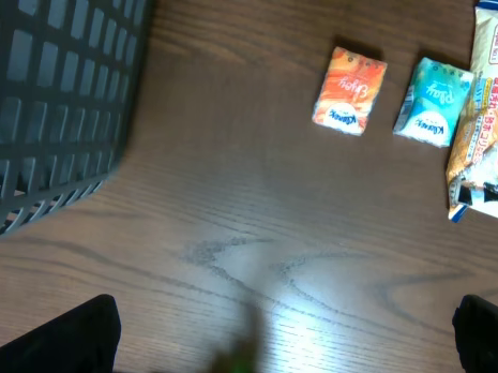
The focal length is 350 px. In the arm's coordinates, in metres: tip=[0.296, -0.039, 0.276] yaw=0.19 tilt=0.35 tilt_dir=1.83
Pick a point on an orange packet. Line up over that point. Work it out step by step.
Orange packet: pixel (356, 73)
Going straight down, the gripper lands at: (289, 197)
Gap right in the picture ≈ 0.062 m
Gap up in the picture ≈ 0.122 m
Picture right, in the arm's axes = (cos(yaw), sin(yaw)) = (cos(0.19), sin(0.19)) = (0.982, 0.189)
Picture up, in the arm's axes = (-sin(yaw), cos(yaw)) = (-0.189, 0.982)
Move = gap right × picture right + gap up × picture up = 0.062 × (0.982, 0.189) + 0.122 × (-0.189, 0.982) = (0.038, 0.132) m
Target = tip + move = (0.296, -0.039) + (0.038, 0.132) = (0.334, 0.093) m
Distance to move = √(0.038² + 0.132²) = 0.137 m
Lined up before moving (within 0.02 m)? 0.137 ≥ 0.02, so no
